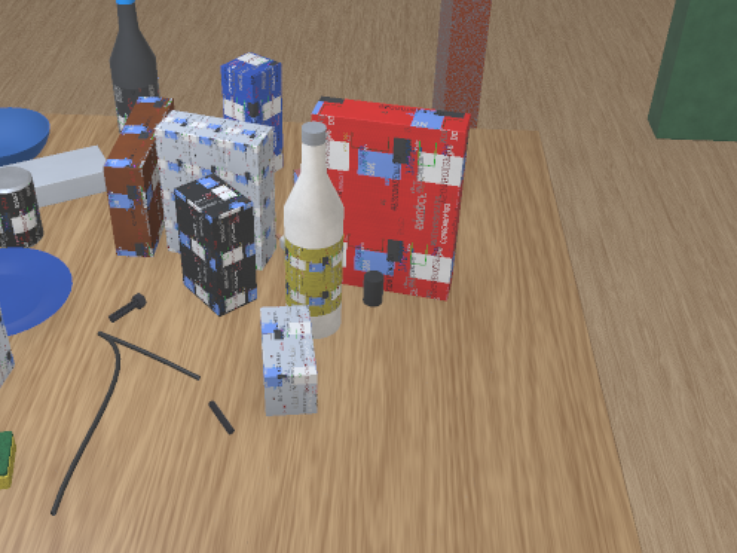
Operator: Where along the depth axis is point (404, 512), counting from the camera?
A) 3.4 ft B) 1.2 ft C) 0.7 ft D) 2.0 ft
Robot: A
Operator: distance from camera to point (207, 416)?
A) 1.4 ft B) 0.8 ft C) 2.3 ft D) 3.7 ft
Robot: D
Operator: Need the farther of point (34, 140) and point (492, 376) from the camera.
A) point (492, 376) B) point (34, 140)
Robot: B
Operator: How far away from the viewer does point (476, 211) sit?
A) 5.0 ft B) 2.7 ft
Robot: A
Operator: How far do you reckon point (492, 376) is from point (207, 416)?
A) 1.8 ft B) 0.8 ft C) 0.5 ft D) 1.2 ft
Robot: D
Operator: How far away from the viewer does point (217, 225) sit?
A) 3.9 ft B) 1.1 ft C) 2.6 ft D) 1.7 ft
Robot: A
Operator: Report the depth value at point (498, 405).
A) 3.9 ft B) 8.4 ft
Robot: A
